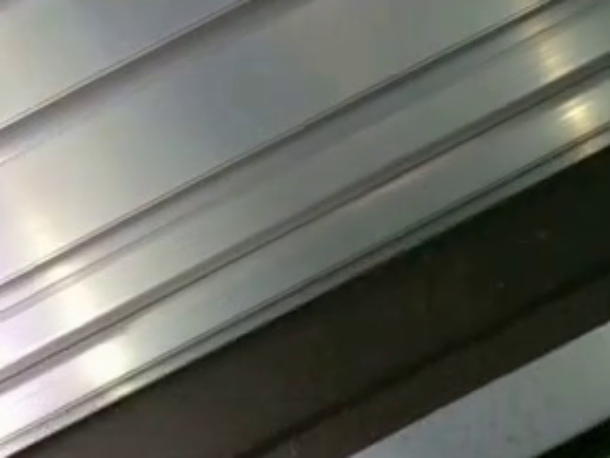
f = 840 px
Operator: depth of the spot at 357,456
Measure in millimeters. No need to be exact.
Robot: 62 millimeters.
Operator: How far does the spot at 530,165 sit from the spot at 281,47, in millimeters? No need to be exact.
Robot: They're about 78 millimeters apart.
Operator: What's the camera's distance to the spot at 421,174, in millimeters? No need to be exact.
Robot: 239 millimeters or so.
Operator: Checking: how far is the spot at 530,165 from my camera right now, in millimeters? No need to be exact.
Robot: It's roughly 237 millimeters from the lens.
Operator: how far apart the spot at 467,197 and the spot at 357,456
Measure in millimeters. No need to be exact.
Robot: 182 millimeters
Operator: How far is the spot at 167,210 from the spot at 421,174, in millimeters? No need to be exact.
Robot: It comes to 72 millimeters.
Operator: depth of the spot at 467,197
Measure in millimeters. No need to be exact.
Robot: Around 237 millimeters.
Operator: Is the gap between the camera and the spot at 129,216 smaller than 460 millimeters?
Robot: yes
